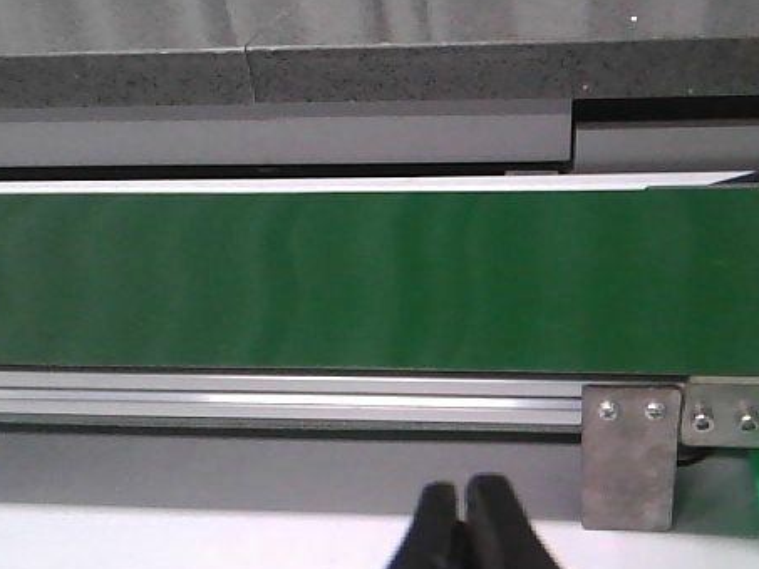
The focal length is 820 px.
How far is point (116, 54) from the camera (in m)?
0.573
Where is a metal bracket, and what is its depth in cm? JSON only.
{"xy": [630, 457], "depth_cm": 30.0}
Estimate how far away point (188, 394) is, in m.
0.312
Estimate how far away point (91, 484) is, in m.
0.359
